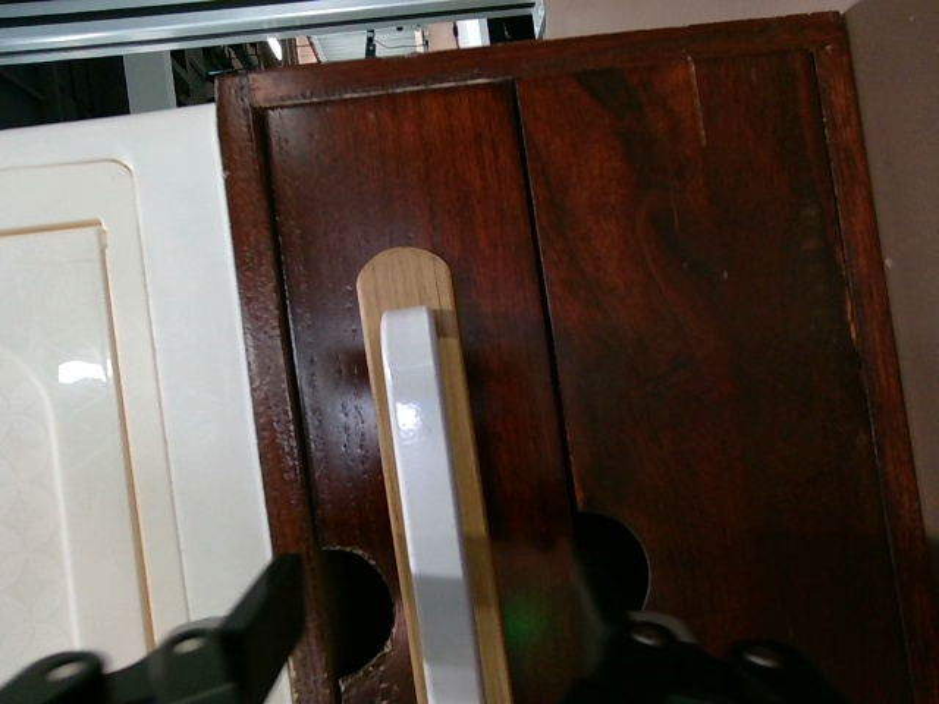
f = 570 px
Query: How far must the fingertips go to be at the bar at column 435, row 528? I need it in inches. Number only.
Result: 0.8
